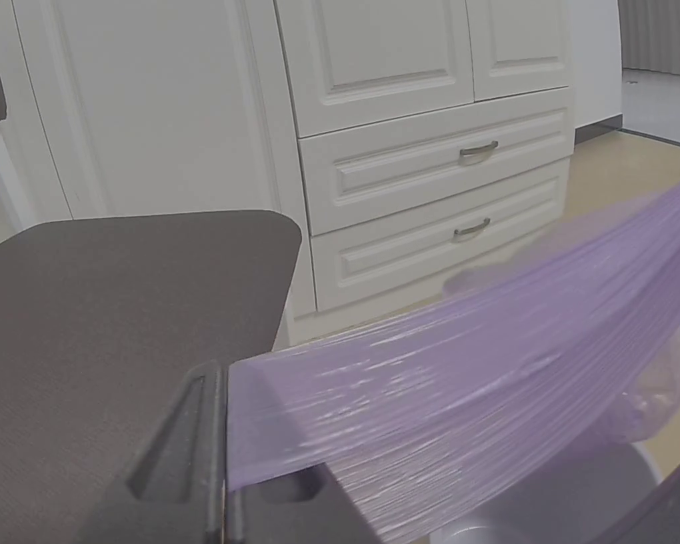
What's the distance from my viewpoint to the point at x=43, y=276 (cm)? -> Approximately 21.8 cm
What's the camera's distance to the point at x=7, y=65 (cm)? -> Approximately 27.7 cm
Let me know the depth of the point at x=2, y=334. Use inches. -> Approximately 6.3 in
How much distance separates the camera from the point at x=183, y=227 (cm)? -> Approximately 29.8 cm
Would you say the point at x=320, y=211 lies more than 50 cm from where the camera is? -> Yes
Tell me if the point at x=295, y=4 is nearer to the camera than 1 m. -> Yes
